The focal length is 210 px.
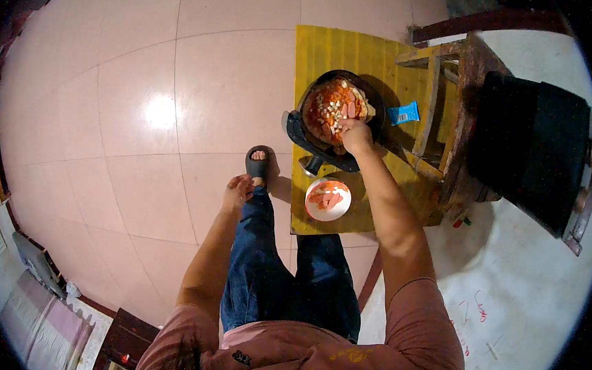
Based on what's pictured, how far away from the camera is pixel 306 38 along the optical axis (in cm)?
44.7

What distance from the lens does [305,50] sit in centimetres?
46.1

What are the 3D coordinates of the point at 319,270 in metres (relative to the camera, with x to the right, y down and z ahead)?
(0.073, 0.261, 0.607)

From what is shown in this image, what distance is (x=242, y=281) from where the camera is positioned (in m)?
0.507

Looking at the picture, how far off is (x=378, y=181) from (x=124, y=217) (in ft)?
4.697

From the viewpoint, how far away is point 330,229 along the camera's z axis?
0.726 meters

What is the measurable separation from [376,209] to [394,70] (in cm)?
42.5

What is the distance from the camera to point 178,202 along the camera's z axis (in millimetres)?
1028

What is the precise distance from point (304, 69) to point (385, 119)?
0.877 ft

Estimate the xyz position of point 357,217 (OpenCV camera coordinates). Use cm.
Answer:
(22.1, 11.6, 73.2)

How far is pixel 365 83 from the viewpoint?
49.1cm

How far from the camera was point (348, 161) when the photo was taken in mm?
510

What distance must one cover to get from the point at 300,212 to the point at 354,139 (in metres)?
0.323

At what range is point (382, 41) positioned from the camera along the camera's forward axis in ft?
1.511

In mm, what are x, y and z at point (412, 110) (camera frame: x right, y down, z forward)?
(349, -221, 533)

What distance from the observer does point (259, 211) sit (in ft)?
2.469
